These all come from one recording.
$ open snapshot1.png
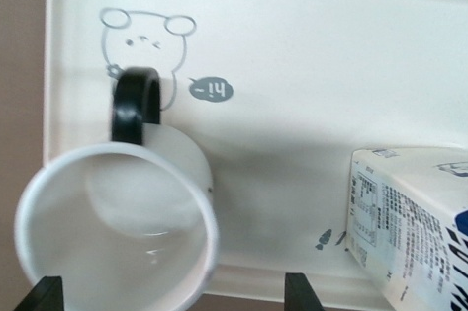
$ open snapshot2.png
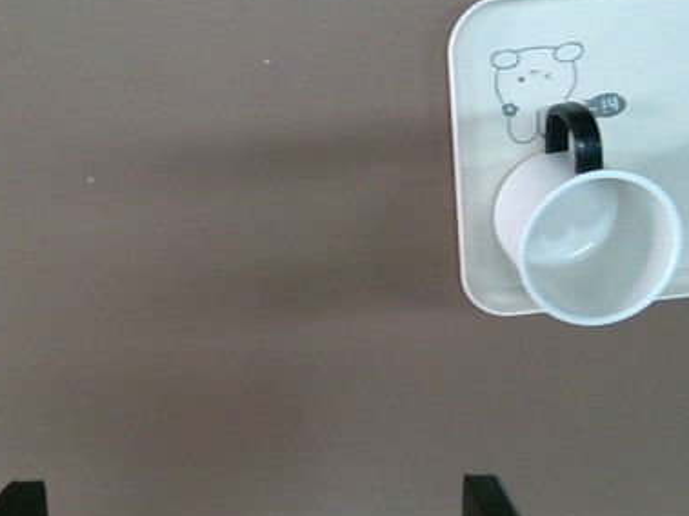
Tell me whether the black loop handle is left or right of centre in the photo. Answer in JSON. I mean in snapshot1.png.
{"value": "left"}
